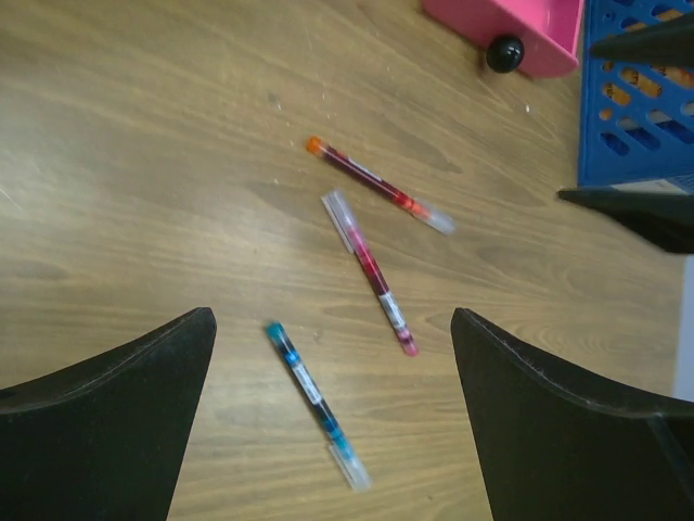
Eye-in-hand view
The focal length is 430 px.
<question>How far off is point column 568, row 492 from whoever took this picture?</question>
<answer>Approximately 72 mm.</answer>
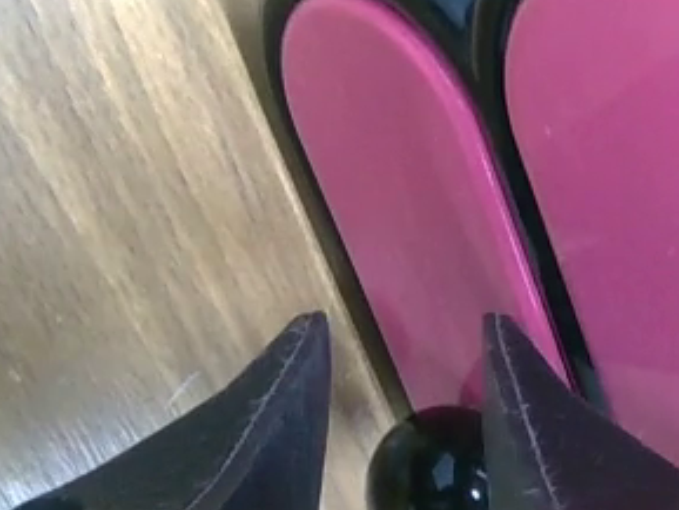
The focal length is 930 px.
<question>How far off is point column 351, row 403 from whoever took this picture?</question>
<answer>Approximately 199 mm.</answer>
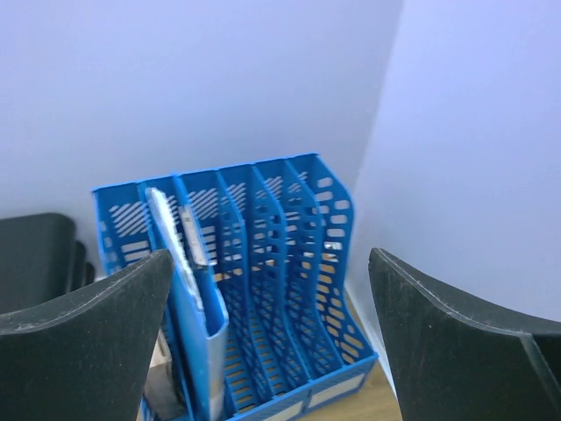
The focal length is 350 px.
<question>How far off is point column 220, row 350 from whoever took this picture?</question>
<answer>Approximately 304 mm.</answer>
